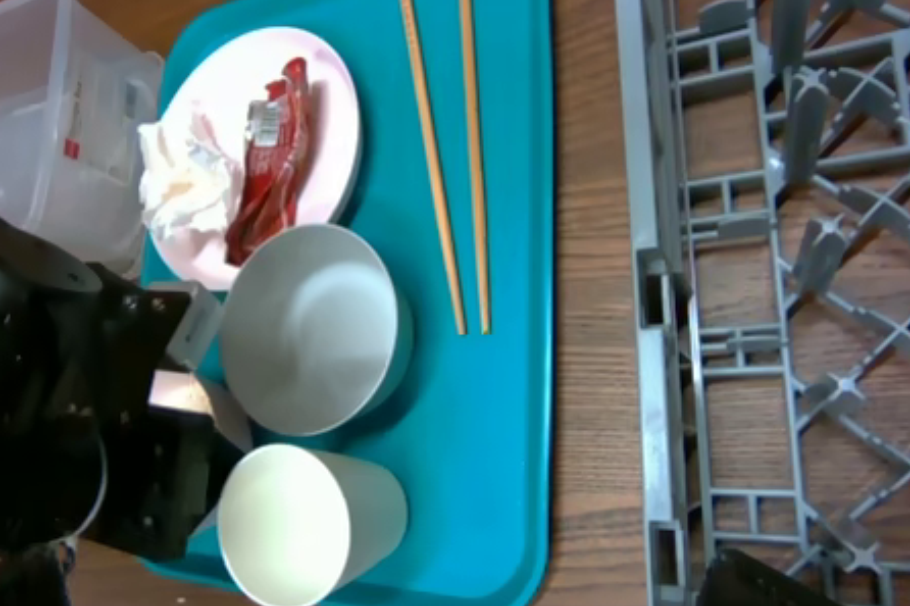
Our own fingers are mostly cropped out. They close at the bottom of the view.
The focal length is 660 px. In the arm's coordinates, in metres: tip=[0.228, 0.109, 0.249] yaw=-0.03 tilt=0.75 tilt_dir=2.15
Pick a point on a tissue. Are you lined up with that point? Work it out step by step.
Tissue: at (186, 176)
Going straight down, the gripper lands at: (630, 491)
Gap right in the image ≈ -0.280 m
Gap up in the image ≈ 0.207 m
Image right, in the arm's axes = (cos(yaw), sin(yaw)) = (cos(-0.03), sin(-0.03)) = (1.000, -0.030)
Image up, in the arm's axes = (-sin(yaw), cos(yaw)) = (0.030, 1.000)
Move = gap right * image right + gap up * image up = -0.280 * (1.000, -0.030) + 0.207 * (0.030, 1.000) = (-0.274, 0.215) m
New position = tip + move = (0.228, 0.109) + (-0.274, 0.215) = (-0.046, 0.324) m
Length of the move = sqrt((-0.274)^2 + 0.215^2) = 0.348 m
Lined up (within 0.02 m)? 0.348 >= 0.02, so no
